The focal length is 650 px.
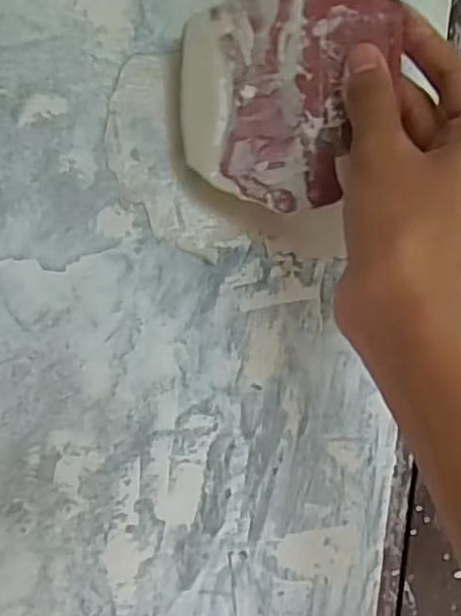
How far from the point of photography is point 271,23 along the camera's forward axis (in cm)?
28.7

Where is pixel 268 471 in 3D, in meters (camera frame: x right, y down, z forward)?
(0.019, 0.081, 0.321)

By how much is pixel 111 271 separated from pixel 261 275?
0.240 ft

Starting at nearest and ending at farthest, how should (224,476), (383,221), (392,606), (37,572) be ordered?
(383,221), (37,572), (224,476), (392,606)

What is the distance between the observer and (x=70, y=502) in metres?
0.29

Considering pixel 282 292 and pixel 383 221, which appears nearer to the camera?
pixel 383 221

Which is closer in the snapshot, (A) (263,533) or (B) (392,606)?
(A) (263,533)

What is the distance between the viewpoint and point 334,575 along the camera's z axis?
1.083ft

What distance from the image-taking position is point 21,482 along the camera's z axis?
0.924 feet

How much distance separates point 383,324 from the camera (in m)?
0.24

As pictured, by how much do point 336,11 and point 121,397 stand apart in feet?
0.64

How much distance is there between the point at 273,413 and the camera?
1.057ft

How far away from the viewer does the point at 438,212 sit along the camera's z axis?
23.8 cm

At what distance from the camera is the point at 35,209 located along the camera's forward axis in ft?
0.94

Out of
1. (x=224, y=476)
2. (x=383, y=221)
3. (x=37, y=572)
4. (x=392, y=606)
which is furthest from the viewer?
(x=392, y=606)

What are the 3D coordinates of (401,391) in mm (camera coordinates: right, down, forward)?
(63, 31, 240)

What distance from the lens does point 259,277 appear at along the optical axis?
32.0cm

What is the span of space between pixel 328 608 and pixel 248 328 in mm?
151

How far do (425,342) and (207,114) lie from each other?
0.458ft

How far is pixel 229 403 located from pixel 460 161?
0.15 metres

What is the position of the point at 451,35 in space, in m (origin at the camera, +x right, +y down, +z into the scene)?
(0.132, -0.162, 0.394)

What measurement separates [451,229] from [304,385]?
0.393ft

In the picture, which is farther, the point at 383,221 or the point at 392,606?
the point at 392,606
